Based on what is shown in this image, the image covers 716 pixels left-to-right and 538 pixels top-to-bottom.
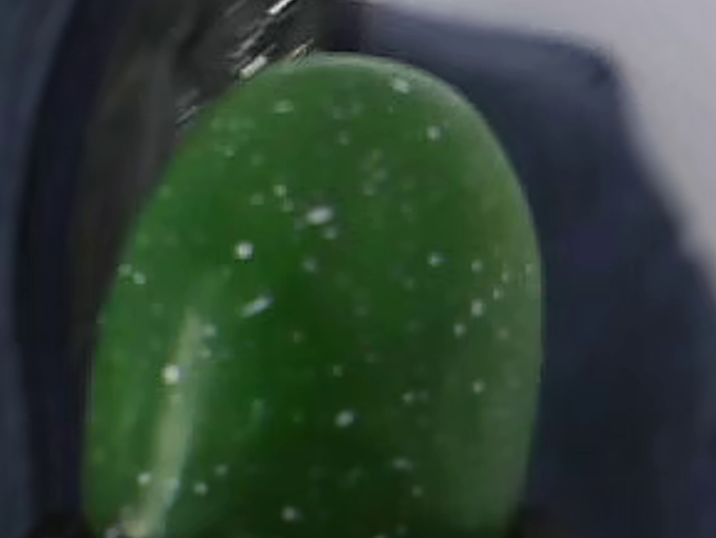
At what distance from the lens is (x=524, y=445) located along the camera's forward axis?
0.110 m

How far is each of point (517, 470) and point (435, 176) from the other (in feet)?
0.092

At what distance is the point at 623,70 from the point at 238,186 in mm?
246

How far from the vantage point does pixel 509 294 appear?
4.14 inches

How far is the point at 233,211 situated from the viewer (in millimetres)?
100

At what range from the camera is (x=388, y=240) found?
0.323ft

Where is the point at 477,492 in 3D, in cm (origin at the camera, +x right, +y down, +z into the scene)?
(1.0, 1.9, 10.3)

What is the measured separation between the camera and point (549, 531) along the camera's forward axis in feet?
0.368

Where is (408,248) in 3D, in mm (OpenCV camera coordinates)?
(4, -2, 99)

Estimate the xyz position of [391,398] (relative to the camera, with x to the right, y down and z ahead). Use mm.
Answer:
(3, 11, 98)

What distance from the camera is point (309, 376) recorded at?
0.316 ft

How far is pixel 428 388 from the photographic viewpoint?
99mm

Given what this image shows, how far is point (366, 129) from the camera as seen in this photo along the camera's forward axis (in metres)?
0.102

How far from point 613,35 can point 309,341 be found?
0.254m

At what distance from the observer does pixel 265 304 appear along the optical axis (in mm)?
97
